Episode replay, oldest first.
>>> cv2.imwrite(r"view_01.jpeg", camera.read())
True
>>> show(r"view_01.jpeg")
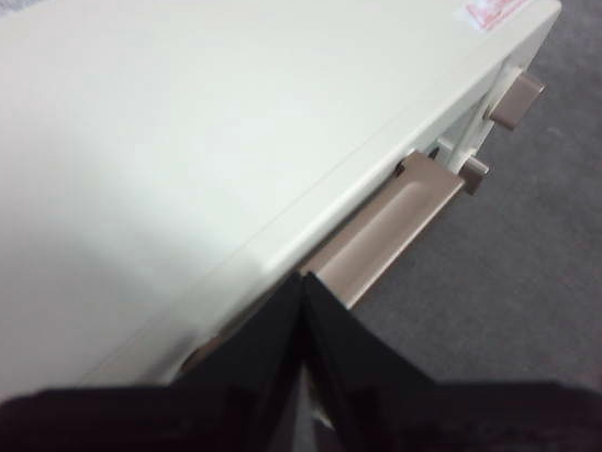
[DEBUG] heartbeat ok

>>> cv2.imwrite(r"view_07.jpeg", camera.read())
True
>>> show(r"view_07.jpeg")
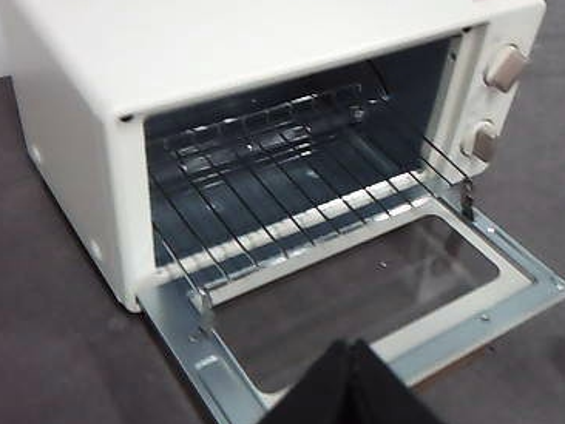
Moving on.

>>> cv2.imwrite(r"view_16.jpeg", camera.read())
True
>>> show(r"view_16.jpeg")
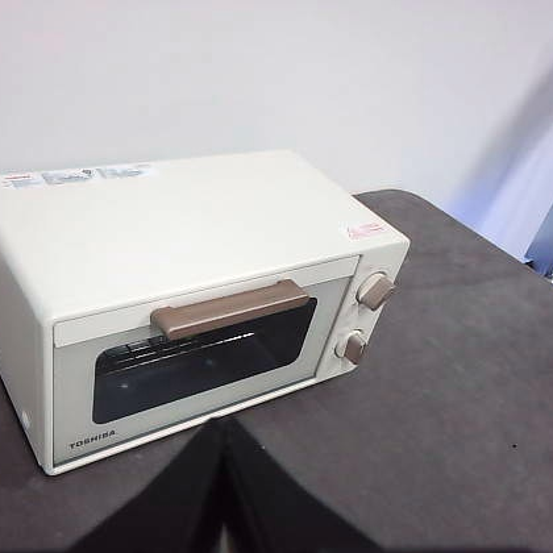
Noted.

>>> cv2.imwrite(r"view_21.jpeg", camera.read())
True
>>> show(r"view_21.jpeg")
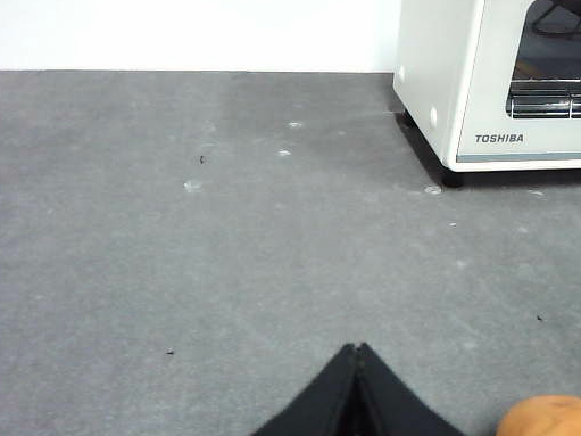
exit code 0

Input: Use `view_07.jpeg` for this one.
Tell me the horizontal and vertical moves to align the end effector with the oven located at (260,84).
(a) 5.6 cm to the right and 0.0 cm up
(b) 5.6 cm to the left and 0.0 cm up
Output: b
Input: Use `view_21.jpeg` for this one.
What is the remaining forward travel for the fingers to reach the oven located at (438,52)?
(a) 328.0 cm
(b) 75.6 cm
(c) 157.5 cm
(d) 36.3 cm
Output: d
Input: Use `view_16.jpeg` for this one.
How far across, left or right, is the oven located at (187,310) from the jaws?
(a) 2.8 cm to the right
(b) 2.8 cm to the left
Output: b
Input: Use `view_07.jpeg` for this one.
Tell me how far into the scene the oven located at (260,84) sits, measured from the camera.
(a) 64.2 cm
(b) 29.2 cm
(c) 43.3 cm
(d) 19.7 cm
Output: c
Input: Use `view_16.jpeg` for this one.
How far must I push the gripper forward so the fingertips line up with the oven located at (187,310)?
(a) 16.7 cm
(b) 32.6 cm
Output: b
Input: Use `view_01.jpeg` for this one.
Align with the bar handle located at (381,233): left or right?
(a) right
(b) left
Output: a
